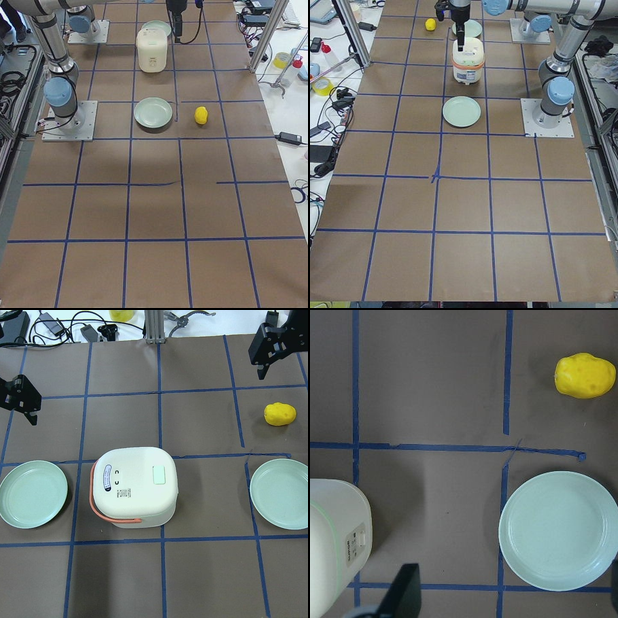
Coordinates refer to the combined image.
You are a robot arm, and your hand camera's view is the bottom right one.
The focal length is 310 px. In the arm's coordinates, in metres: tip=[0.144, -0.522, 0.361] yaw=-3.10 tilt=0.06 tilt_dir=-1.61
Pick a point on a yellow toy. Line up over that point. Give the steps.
Yellow toy: at (584, 375)
Where the gripper would land: (497, 482)
Gap right in the image ≈ 0.126 m
Gap up in the image ≈ 0.161 m
Image right, in the arm's axes = (cos(yaw), sin(yaw)) = (cos(-3.10), sin(-3.10)) = (-0.999, -0.042)
Image up, in the arm's axes = (-sin(yaw), cos(yaw)) = (0.042, -0.999)
Move = gap right × image right + gap up × image up = 0.126 × (-0.999, -0.042) + 0.161 × (0.042, -0.999) = (-0.119, -0.166) m
New position = tip + move = (0.144, -0.522) + (-0.119, -0.166) = (0.025, -0.688) m
Distance to move = √((-0.119)² + (-0.166)²) = 0.204 m
Lined up before the move (within 0.02 m)? 0.204 ≥ 0.02, so no
